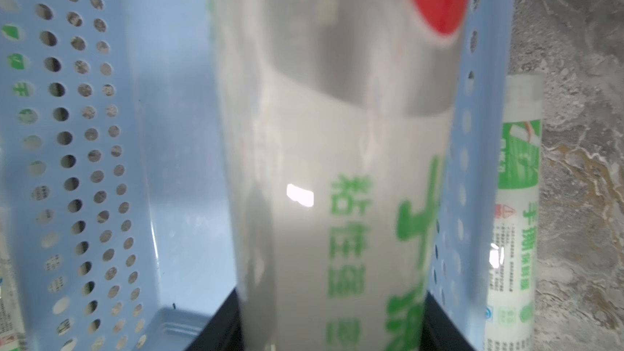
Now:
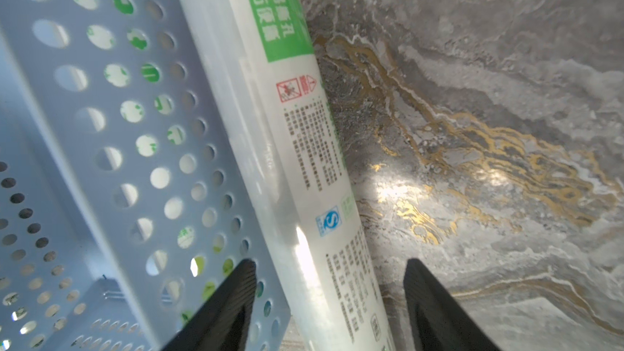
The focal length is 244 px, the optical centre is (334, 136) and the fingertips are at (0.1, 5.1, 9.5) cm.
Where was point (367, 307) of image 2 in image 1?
out of view
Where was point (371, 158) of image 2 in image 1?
[574, 249]
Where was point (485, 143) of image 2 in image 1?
out of view
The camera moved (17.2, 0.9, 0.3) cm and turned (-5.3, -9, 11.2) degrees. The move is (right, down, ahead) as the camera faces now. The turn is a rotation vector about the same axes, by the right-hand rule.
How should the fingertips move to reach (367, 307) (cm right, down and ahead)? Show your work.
In image 1: out of view, so can't triangulate
Depth ≈ 12.6 cm
Right of the camera ≈ 1.7 cm
Down from the camera ≈ 8.3 cm
Offset = (right, down, depth) - fingertips = (1.7, 8.3, 12.6) - (0.1, 5.1, 9.5) = (1.6, 3.2, 3.1) cm
Between the fingers? no
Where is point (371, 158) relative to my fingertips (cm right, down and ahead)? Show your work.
In image 1: (574, 249)
Lens distortion: small
Corrected for the turn = (574, 249) rotated by (5.3, 9, -11.2) degrees = (673, 182)
Parallax in x = 673 - 371 = 302 px
Pixels from centre = 673 - 334 = 339 px
Depth = (focal length × move right - pixels from centre × move ahead) / parallax = (244 × 17.2 - 339 × 0.3) / 302 = (4196.8 - 101.7) / 302 = 4095.1 / 302 = 13.6 cm
Right of the camera = (x - centre x) × depth / focal length = (371 - 334) × 13.6 / 244 = 2.1 cm
Down from the camera = (y - centre y) × depth / focal length = (158 - 136) × 13.6 / 244 = 1.2 cm
Offset = (right, down, depth) - fingertips = (2.1, 1.2, 13.6) - (0.1, 5.1, 9.5) = (2.0, -3.9, 4.1) cm
Between the fingers? no
